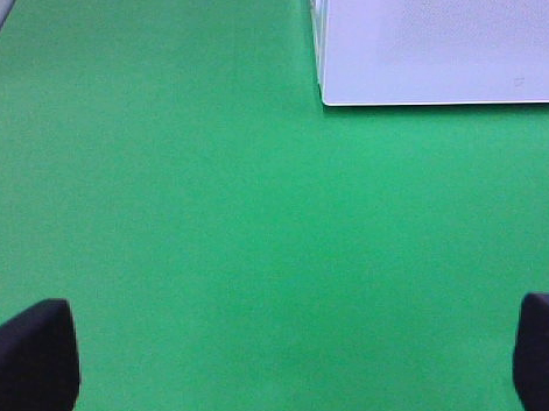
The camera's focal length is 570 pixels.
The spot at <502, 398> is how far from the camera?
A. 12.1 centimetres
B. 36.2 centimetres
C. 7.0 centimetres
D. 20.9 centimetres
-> B. 36.2 centimetres
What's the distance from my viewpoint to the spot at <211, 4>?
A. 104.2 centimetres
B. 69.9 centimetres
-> B. 69.9 centimetres
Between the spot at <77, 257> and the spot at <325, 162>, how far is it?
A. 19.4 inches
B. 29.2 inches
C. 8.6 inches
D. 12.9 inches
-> C. 8.6 inches
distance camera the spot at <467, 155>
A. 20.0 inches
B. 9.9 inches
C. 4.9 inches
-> A. 20.0 inches
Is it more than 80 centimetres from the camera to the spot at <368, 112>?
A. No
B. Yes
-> A. No
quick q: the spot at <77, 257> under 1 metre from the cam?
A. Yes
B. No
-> A. Yes
